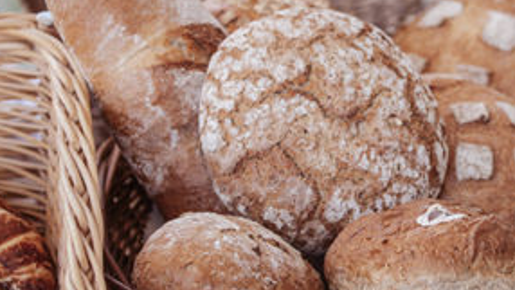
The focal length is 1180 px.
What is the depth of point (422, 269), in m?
0.88
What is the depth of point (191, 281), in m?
0.88
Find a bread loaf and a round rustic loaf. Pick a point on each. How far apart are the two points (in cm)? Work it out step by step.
Bread loaf: at (141, 60), depth ≈ 101.3 cm
Round rustic loaf: at (317, 125), depth ≈ 98.0 cm
Difference in the image plane ≈ 16.4 cm
Depth difference = 101.3 − 98.0 = 3.3 cm
Straight-line distance = √(difference in the image plane² + depth difference²) = √(16.4² + 3.3²) = 16.7 cm
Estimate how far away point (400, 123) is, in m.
1.00
